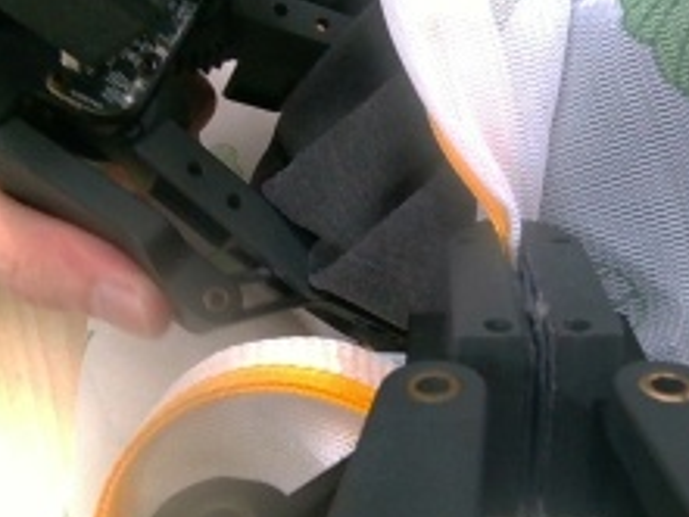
**What is the true 3D distance from the surface at (584, 203) to the surface at (151, 175)?**
9.0 cm

**what's the real distance the surface at (544, 322) to the surface at (120, 425)**
I'd say 15.1 cm.

**farther from camera: the surface at (332, 244) or the surface at (123, 406)?**
Probably the surface at (123, 406).

**Give me the range from the camera to the surface at (584, 203).**
Close to 14.0 cm.

